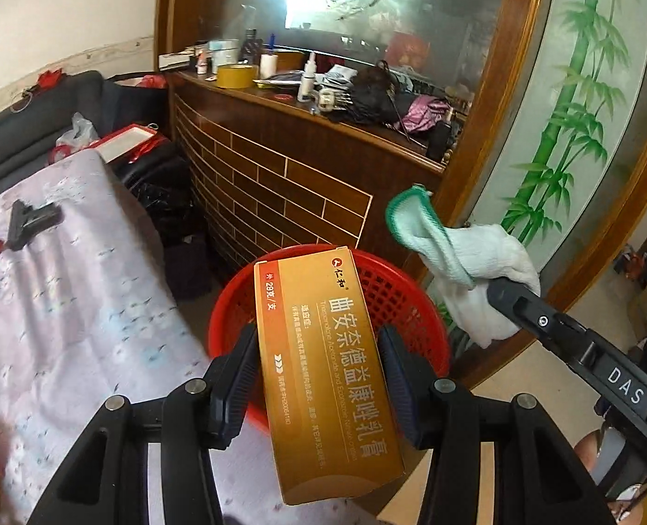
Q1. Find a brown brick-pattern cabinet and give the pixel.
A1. [295, 189]

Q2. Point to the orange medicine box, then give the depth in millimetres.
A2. [323, 366], 99 mm

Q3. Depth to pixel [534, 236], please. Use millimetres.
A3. Approx. 448 mm

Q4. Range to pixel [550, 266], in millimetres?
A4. Approx. 417 mm

